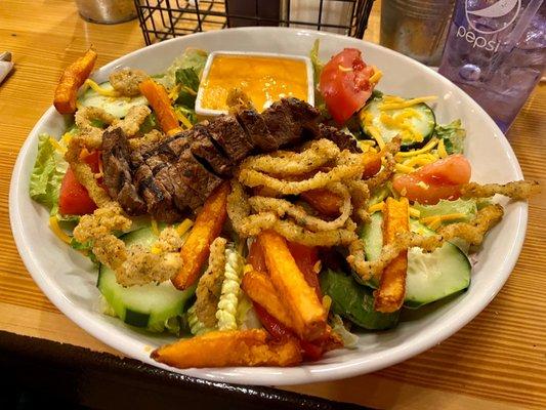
The scene depth at the shredded cheddar cheese located at (100, 89) is 475 mm.
The tomato wedge located at (435, 180) sits 417 mm from the camera.
Of the crinkle-cut fry located at (229, 351) and the grilled steak slice located at (120, 172), the camera is closer to the crinkle-cut fry.
